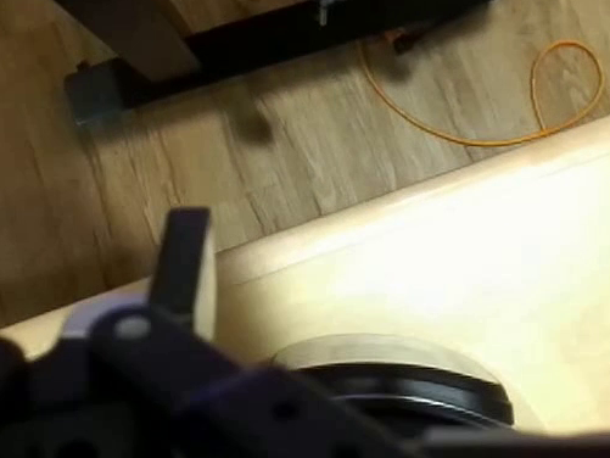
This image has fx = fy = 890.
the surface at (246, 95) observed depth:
4.7 ft
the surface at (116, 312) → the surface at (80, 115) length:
4.2 ft
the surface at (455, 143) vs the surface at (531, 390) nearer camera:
the surface at (531, 390)
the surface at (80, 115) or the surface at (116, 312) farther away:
the surface at (80, 115)
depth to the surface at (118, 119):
4.7 ft
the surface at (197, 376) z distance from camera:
0.3 ft
